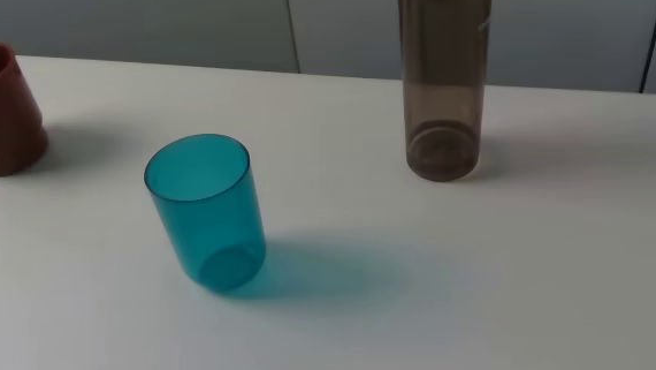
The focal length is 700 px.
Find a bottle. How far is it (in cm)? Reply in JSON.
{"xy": [443, 1], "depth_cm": 46.4}
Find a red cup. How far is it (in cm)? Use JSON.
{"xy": [21, 140], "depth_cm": 60.2}
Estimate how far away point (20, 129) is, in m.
0.598
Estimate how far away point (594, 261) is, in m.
0.526
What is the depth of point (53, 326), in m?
0.503
